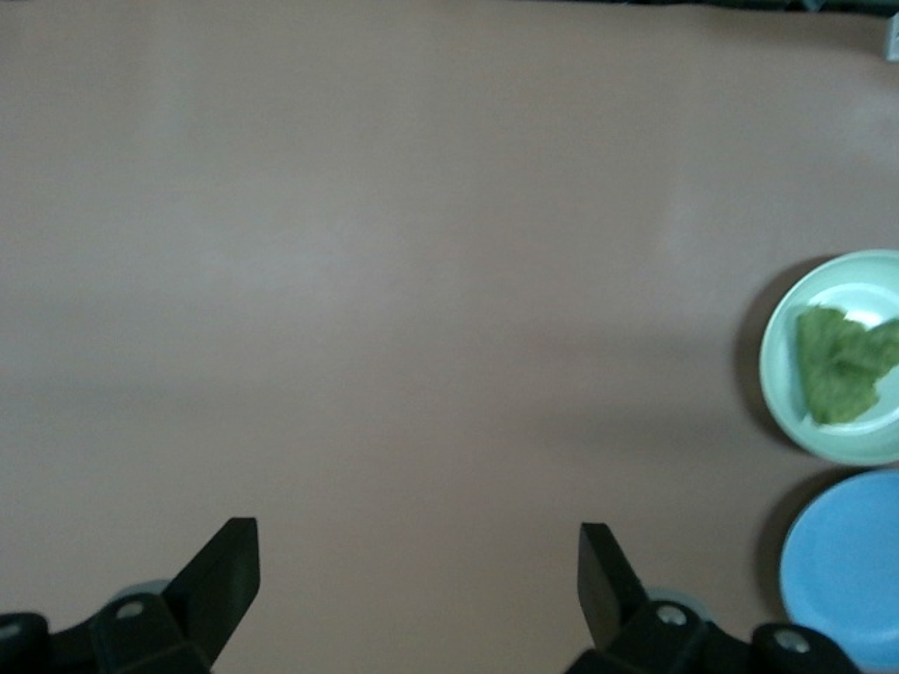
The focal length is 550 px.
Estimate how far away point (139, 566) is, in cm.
57.5
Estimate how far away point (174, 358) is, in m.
0.554
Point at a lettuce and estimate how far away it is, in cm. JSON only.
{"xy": [840, 367], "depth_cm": 51.0}
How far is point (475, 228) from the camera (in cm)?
53.2
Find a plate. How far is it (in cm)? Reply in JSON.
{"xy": [787, 378], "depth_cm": 52.4}
